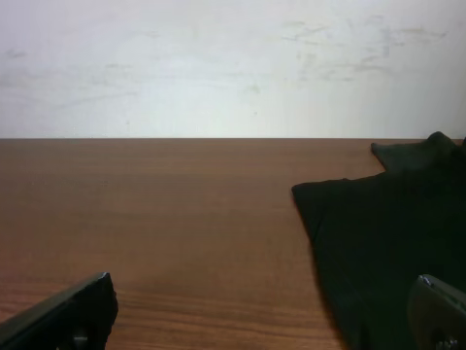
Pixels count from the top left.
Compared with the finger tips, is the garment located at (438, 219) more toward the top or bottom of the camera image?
top
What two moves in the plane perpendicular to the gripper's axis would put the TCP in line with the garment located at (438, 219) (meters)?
right by 0.215 / down by 0.140
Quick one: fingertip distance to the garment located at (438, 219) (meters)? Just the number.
0.364
